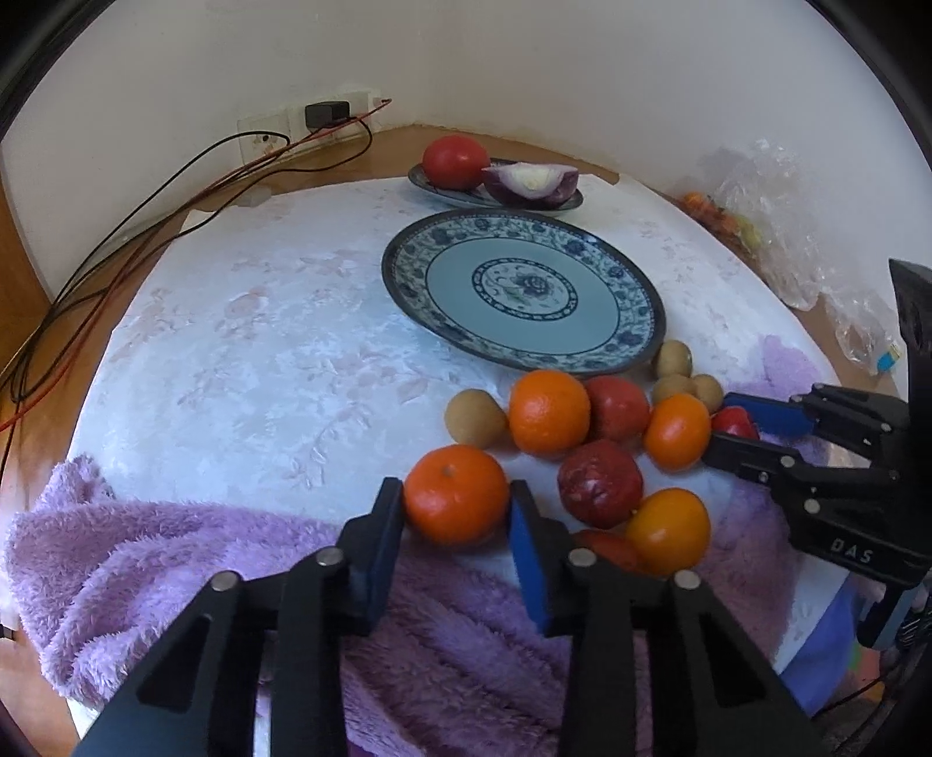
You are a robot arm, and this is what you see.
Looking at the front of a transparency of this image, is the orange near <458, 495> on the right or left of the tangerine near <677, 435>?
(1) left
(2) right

(1) left

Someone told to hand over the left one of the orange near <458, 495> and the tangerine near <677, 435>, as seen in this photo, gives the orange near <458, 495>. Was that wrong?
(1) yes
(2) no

(2) no

